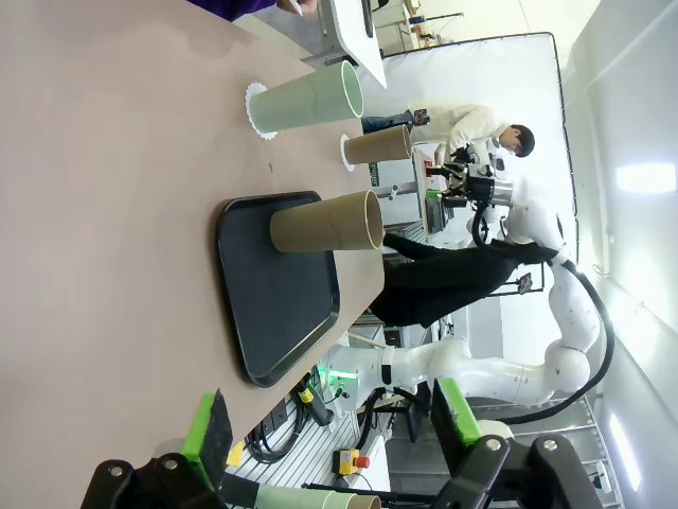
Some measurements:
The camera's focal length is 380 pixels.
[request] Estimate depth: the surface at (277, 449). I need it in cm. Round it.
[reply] 79 centimeters
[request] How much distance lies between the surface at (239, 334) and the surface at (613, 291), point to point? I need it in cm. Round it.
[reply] 399 centimeters
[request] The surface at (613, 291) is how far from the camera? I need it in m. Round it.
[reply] 3.17 meters
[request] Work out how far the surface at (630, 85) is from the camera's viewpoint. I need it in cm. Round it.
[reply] 228 centimeters
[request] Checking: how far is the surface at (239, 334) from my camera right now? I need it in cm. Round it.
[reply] 47 centimeters
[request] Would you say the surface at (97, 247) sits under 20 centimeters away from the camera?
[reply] Nope
